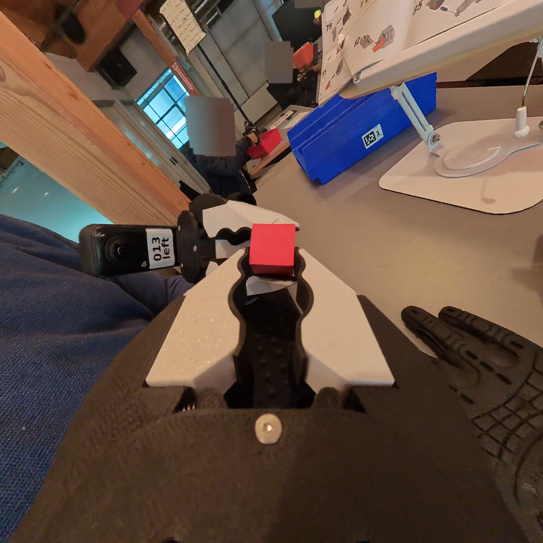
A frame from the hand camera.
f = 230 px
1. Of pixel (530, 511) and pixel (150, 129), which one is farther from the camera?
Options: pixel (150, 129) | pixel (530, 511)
pixel (150, 129)
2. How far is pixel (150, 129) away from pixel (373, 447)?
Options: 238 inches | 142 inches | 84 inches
238 inches
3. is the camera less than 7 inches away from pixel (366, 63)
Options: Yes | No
No
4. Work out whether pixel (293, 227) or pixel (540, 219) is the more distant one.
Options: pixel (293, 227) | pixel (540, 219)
pixel (540, 219)
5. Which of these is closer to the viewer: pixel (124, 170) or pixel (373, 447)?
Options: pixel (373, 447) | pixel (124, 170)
pixel (373, 447)
